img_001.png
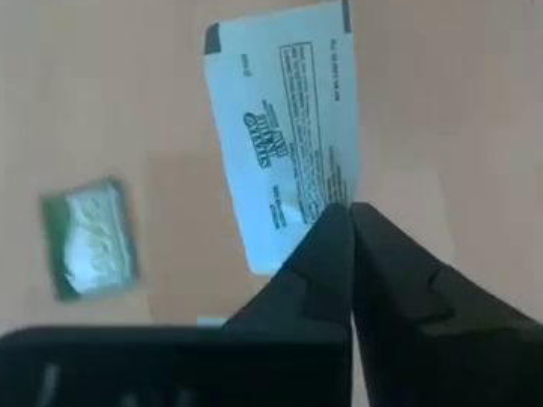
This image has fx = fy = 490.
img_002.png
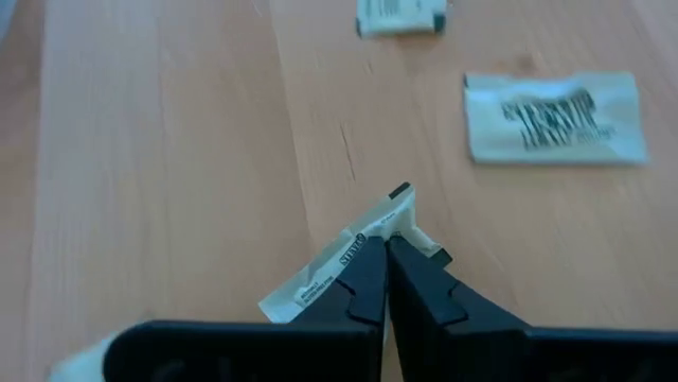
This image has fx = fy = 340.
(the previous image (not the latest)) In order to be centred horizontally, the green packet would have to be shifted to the right.
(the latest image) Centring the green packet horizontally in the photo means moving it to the left.
